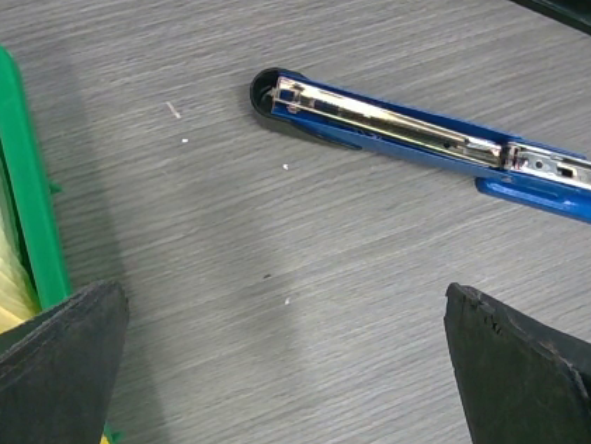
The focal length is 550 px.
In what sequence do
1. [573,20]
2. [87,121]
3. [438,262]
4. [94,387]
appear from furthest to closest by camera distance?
[573,20] > [438,262] > [87,121] > [94,387]

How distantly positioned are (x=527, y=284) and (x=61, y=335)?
276mm

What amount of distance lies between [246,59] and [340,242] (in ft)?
0.37

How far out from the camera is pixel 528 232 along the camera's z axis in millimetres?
320

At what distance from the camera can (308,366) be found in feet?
0.96

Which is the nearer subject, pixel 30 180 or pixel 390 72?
pixel 30 180

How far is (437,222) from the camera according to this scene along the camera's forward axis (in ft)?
1.02

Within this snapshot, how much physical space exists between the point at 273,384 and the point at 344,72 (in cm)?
17.6

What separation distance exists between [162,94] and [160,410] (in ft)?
0.54

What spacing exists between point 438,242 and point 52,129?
21.6 centimetres

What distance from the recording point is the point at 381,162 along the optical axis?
31.0cm

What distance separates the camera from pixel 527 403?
0.10 meters

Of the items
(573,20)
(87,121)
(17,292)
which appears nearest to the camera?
(17,292)

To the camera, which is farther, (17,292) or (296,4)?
(296,4)

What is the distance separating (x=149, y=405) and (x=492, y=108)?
25.2 centimetres

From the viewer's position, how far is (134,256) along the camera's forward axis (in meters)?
0.28

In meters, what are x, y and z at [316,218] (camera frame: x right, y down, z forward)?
(0.011, -0.002, 0.301)

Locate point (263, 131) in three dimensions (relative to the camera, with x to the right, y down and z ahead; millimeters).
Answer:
(-18, -49, 302)

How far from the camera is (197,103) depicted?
0.30 meters

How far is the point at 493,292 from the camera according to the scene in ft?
1.03

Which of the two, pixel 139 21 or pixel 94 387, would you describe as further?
pixel 139 21

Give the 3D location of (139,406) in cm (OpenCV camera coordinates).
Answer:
(-7.9, 9.4, 27.8)

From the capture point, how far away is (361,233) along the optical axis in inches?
11.99
